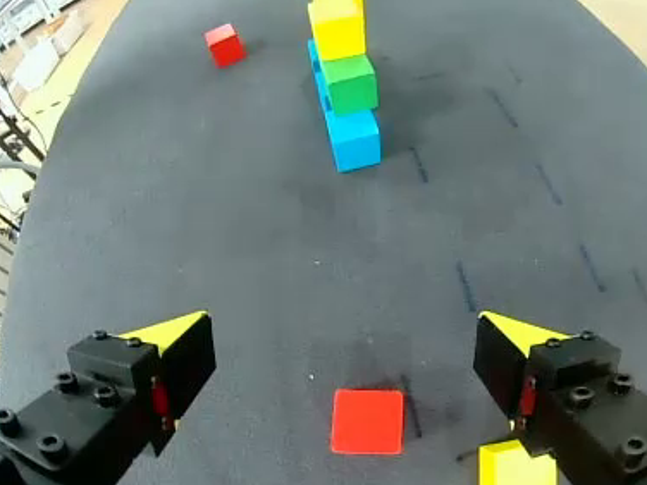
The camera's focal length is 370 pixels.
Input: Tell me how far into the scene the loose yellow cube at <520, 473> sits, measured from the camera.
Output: Close to 4.7 inches.
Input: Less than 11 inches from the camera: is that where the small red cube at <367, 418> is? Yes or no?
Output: yes
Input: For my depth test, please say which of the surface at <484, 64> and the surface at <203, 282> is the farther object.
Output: The surface at <484, 64> is farther.
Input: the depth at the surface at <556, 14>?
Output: Roughly 11.3 inches.
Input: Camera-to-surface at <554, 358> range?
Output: 2.4 inches or so.
